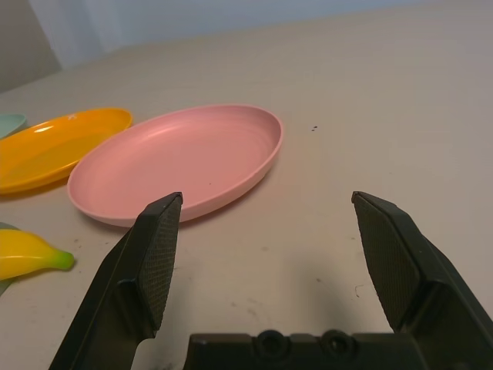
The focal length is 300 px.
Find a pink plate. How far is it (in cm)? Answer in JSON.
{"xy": [180, 163], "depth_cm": 29.4}
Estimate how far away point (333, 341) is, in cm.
6.2
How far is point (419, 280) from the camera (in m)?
0.077
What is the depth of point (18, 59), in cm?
95.0
